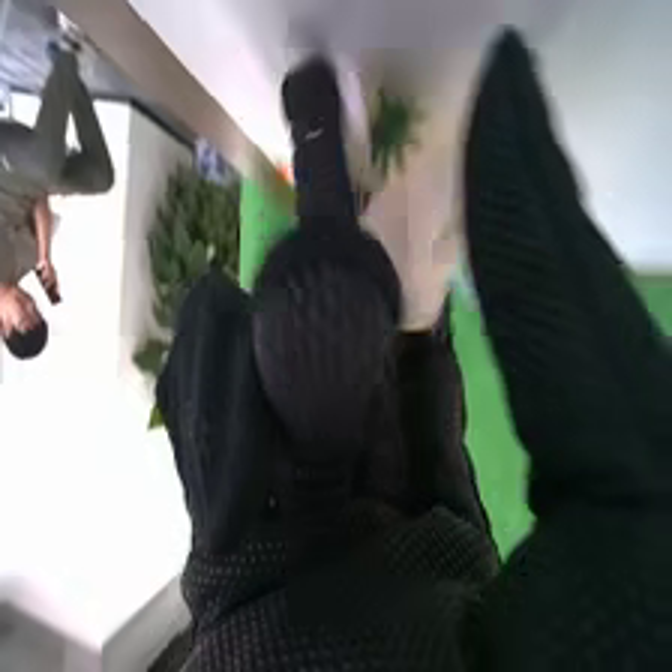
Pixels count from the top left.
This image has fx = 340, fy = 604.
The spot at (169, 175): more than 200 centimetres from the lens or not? Yes.
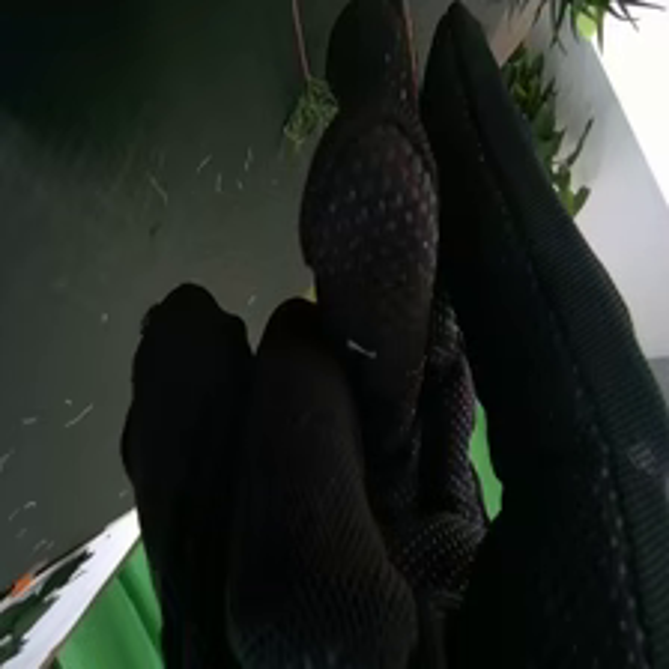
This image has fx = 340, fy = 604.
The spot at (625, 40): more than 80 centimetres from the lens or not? Yes.
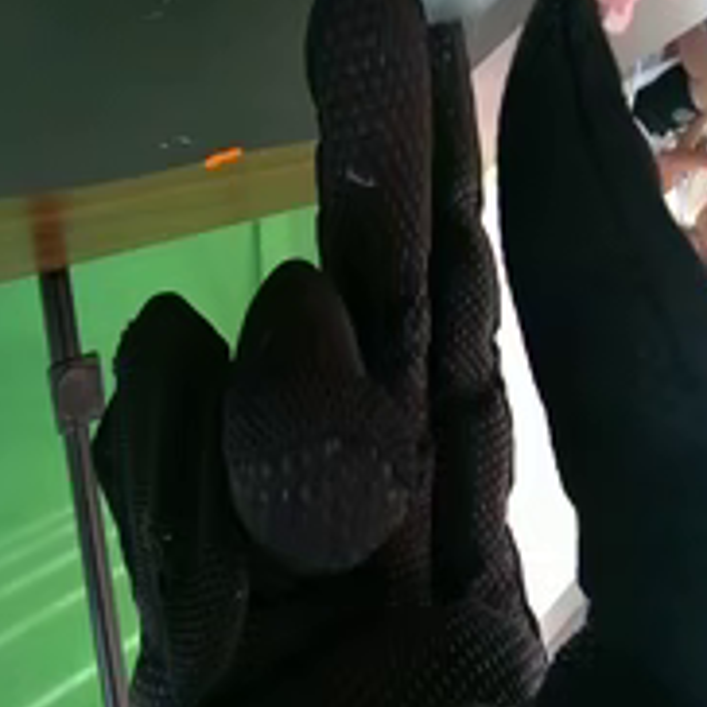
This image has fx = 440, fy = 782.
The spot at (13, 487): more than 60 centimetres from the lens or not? Yes.
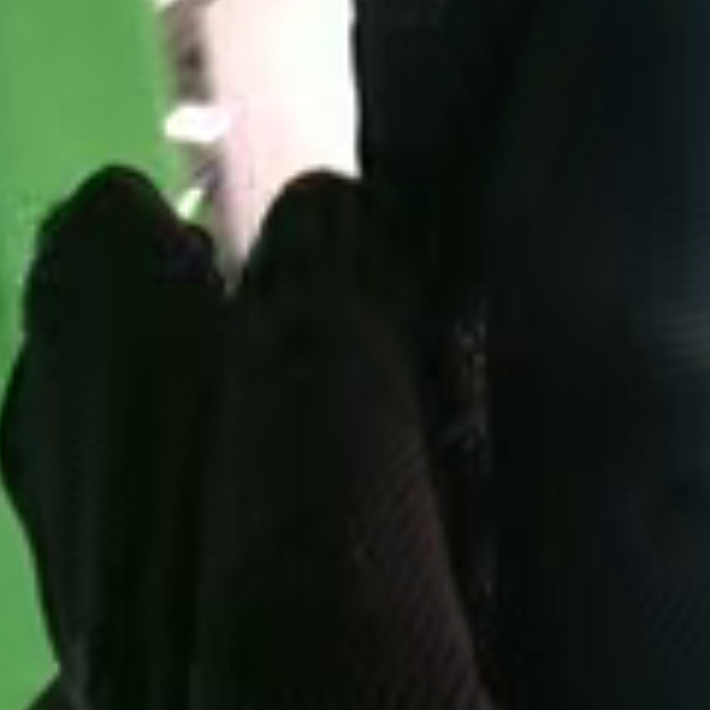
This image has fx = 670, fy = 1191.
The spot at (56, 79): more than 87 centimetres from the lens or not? Yes.
